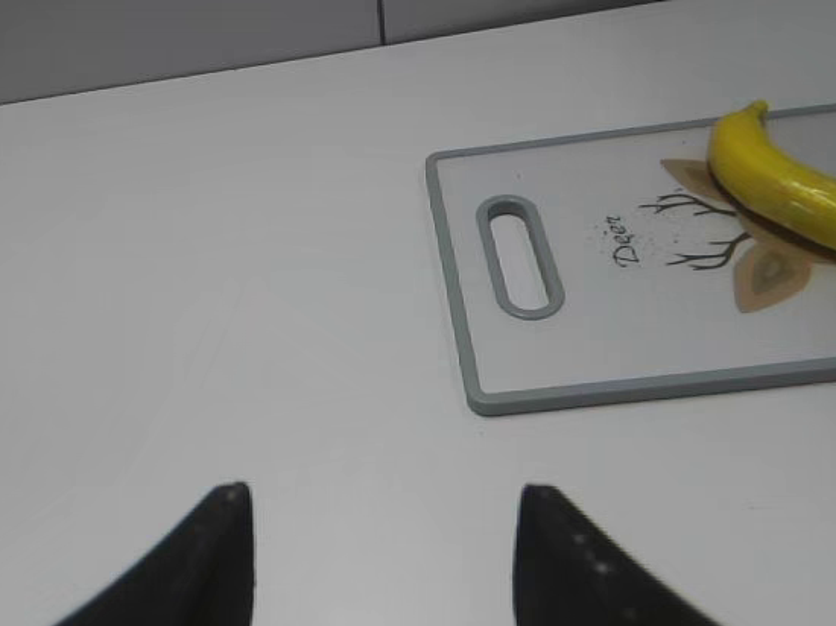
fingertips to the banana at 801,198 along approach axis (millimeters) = 336
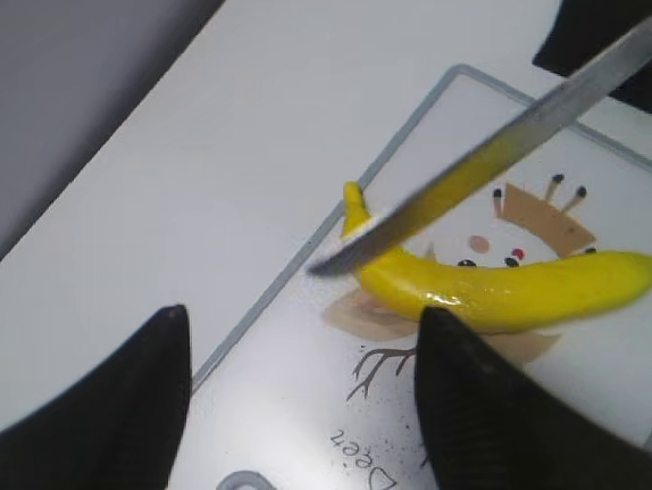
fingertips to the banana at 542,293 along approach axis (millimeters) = 169
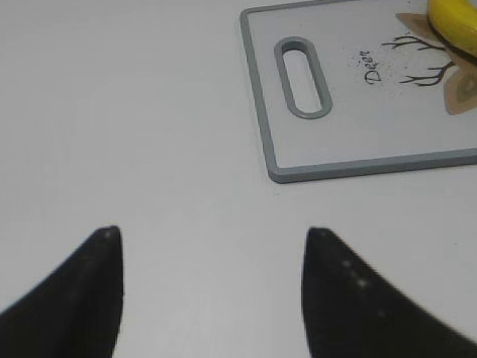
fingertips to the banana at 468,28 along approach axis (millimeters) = 354
